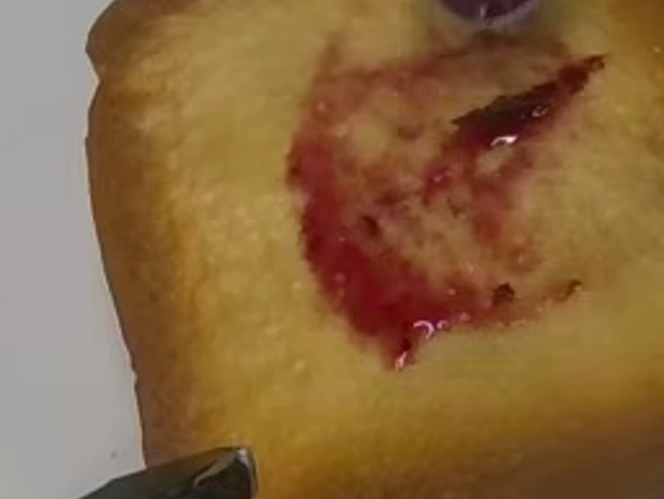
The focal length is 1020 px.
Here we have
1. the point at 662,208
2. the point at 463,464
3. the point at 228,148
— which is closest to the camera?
the point at 463,464

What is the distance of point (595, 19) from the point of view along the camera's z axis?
0.18m

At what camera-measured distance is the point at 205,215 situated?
0.17 metres

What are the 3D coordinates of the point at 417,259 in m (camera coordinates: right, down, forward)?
(0.013, 0.002, 0.152)

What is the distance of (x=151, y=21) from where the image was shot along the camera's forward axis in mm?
199

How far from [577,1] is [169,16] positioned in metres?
0.07

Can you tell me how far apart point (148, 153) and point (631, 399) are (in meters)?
0.09

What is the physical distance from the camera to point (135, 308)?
0.510 ft

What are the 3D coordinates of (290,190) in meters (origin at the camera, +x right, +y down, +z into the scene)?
(-0.006, -0.009, 0.165)

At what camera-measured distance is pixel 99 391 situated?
169mm

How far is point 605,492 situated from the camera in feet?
0.43

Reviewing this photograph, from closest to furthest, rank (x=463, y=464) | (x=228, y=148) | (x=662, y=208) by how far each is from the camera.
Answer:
(x=463, y=464) < (x=662, y=208) < (x=228, y=148)

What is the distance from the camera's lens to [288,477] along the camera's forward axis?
0.13 m

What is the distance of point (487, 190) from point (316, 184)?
0.03 meters

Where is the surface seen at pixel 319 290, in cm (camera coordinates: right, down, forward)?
(-0.2, 0.6, 15.1)

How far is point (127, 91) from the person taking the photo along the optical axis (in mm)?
187

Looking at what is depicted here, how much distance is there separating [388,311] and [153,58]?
2.86 inches

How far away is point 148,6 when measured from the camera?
20.2 centimetres

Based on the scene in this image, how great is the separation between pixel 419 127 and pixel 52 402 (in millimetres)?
73

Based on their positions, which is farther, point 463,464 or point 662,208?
point 662,208

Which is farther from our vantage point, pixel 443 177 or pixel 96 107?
pixel 96 107

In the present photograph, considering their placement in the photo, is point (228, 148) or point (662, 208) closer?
point (662, 208)

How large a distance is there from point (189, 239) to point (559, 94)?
0.211ft
